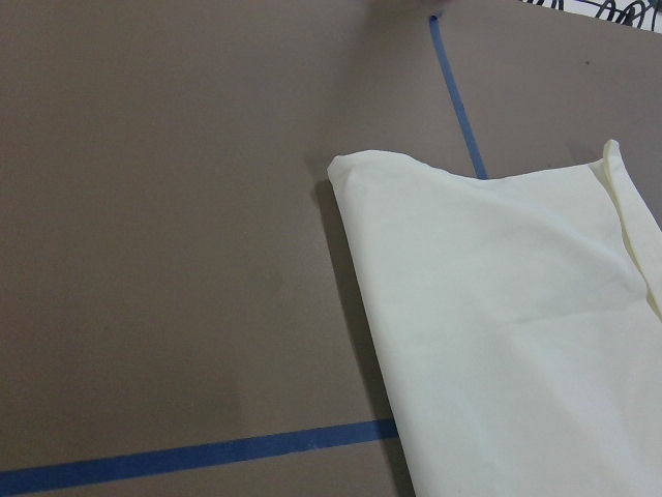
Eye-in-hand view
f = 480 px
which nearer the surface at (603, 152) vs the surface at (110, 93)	the surface at (110, 93)
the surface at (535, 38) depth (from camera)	0.49 m
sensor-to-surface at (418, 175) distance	0.35 m
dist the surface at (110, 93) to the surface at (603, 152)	0.41 m
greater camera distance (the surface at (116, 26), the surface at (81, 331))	the surface at (116, 26)
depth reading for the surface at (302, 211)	0.31 m
